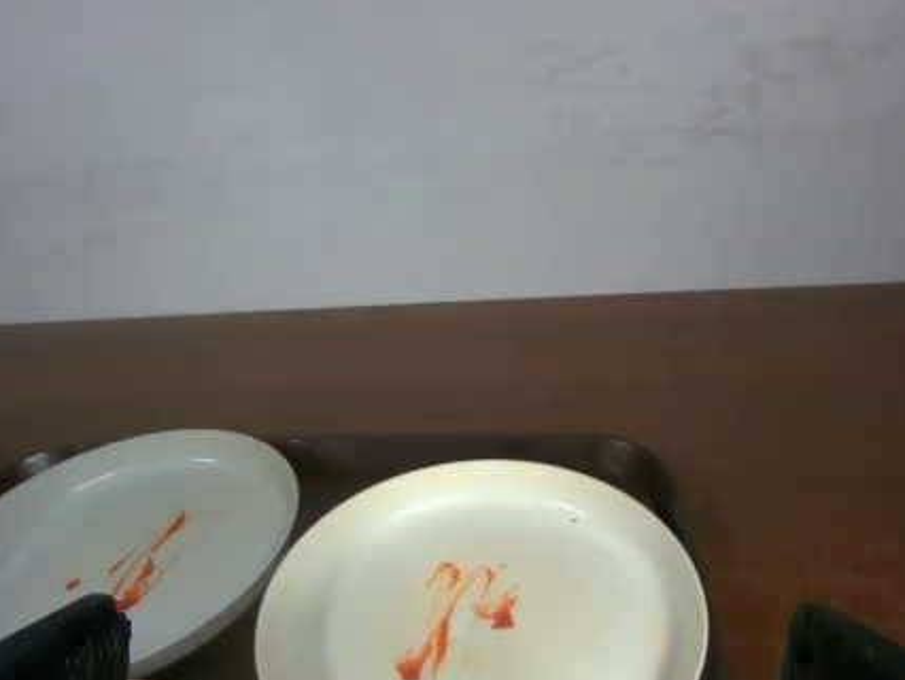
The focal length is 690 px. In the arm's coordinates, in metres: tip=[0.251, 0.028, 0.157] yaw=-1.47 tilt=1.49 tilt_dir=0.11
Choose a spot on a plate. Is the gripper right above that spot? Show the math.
Plate: at (483, 634)
Where the gripper would land: below the image
Offset right in the image: about -0.003 m
Offset up in the image: about 0.140 m
Image right, in the arm's axes = (cos(yaw), sin(yaw)) = (cos(-1.47), sin(-1.47)) = (0.101, -0.995)
Image up, in the arm's axes = (-sin(yaw), cos(yaw)) = (0.995, 0.101)
Move = offset right * image right + offset up * image up = -0.003 * (0.101, -0.995) + 0.140 * (0.995, 0.101) = (0.139, 0.017) m
Target = tip + move = (0.251, 0.028) + (0.139, 0.017) = (0.390, 0.045) m
Distance to move = sqrt(0.139^2 + 0.017^2) = 0.140 m
Lined up (within 0.02 m)? 0.140 >= 0.02, so no
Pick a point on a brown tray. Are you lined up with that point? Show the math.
Brown tray: at (340, 466)
Where the gripper would land: below the image
Offset right in the image: about -0.086 m
Offset up in the image: about 0.277 m
Image right, in the arm's axes = (cos(yaw), sin(yaw)) = (cos(-1.47), sin(-1.47)) = (0.101, -0.995)
Image up, in the arm's axes = (-sin(yaw), cos(yaw)) = (0.995, 0.101)
Move = offset right * image right + offset up * image up = -0.086 * (0.101, -0.995) + 0.277 * (0.995, 0.101) = (0.267, 0.114) m
Target = tip + move = (0.251, 0.028) + (0.267, 0.114) = (0.518, 0.142) m
Distance to move = sqrt(0.267^2 + 0.114^2) = 0.290 m
Lined up (within 0.02 m)? 0.290 >= 0.02, so no
